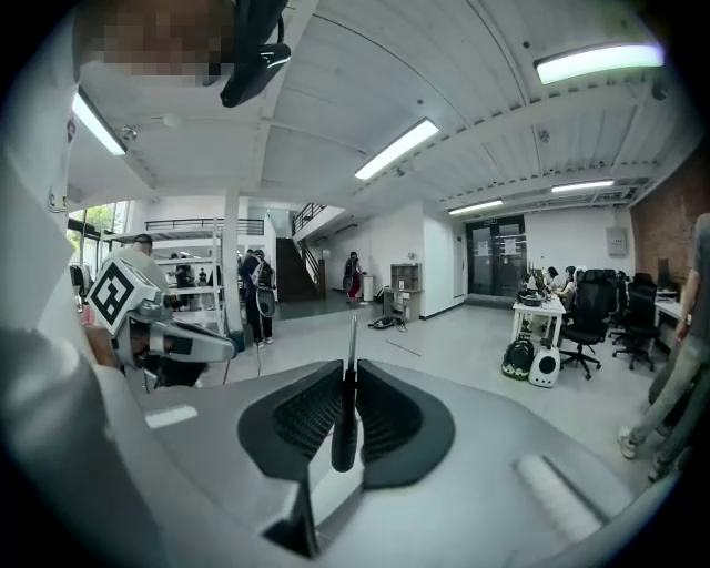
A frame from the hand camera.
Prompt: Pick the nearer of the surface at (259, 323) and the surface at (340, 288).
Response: The surface at (259, 323)

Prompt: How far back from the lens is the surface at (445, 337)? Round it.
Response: Approx. 2.8 m

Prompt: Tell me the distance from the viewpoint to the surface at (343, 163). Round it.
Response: Approx. 2.6 m

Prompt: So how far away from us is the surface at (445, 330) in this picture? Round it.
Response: Approx. 3.2 m

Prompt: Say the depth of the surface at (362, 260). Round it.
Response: Approx. 5.6 m

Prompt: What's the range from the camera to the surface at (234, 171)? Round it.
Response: Approx. 2.4 m

